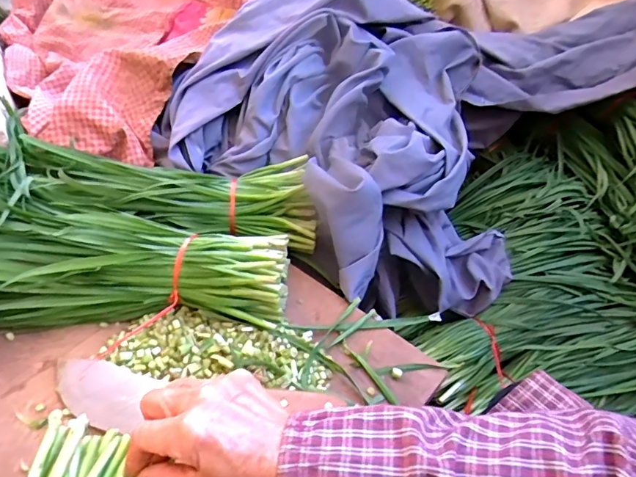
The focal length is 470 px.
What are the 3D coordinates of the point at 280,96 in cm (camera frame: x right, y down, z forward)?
(-4.9, -18.9, 62.4)

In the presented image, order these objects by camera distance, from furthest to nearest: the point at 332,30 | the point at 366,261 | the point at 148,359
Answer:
the point at 332,30 > the point at 366,261 > the point at 148,359

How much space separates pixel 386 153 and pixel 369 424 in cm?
31.1

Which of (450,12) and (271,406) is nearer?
(271,406)

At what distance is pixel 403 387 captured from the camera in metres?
0.48

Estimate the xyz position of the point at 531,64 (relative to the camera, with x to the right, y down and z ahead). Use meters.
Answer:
(0.348, -0.284, 0.761)

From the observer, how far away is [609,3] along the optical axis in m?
0.80

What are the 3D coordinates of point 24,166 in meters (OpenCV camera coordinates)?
(-0.385, -0.094, 0.619)

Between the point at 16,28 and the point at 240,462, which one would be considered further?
the point at 16,28

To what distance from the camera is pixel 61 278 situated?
0.50m

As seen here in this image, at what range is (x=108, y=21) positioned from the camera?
985 mm

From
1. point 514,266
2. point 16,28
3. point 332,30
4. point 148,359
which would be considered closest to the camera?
point 148,359

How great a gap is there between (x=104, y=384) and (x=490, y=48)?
777mm

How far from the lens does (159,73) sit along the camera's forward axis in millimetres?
686

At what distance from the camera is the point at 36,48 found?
0.91 metres

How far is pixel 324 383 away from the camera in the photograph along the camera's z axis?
0.48m

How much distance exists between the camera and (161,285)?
496mm

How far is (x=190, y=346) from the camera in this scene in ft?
1.61

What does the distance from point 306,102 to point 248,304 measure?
0.30 meters

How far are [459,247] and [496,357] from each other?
163 mm

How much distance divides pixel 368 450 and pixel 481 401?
0.43 m

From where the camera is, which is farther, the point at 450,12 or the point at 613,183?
the point at 450,12

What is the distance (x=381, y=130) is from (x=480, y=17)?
0.38 metres
